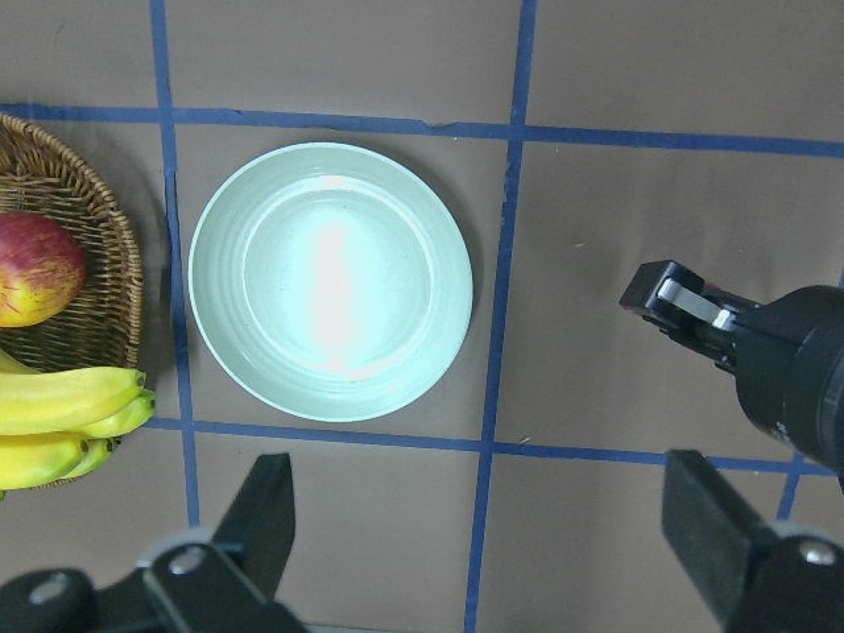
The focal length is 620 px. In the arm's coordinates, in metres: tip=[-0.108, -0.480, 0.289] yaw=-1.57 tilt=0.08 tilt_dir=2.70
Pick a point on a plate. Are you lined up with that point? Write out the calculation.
Plate: pixel (330, 271)
Spot straight below the gripper: (472, 255)
Gap right in the picture ~ -0.101 m
Gap up in the picture ~ -0.009 m
Picture right, in the arm's axes = (cos(yaw), sin(yaw)) = (cos(-1.57), sin(-1.57)) = (0.001, -1.000)
Picture up, in the arm's axes = (-sin(yaw), cos(yaw)) = (1.000, 0.001)
Move = gap right * picture right + gap up * picture up = -0.101 * (0.001, -1.000) + (-0.009) * (1.000, 0.001) = (-0.009, 0.101) m
New position = tip + move = (-0.108, -0.480) + (-0.009, 0.101) = (-0.117, -0.379) m
Distance to move = sqrt((-0.009)**2 + 0.101**2) = 0.101 m
Lined up (within 0.02 m)? 0.101 >= 0.02, so no
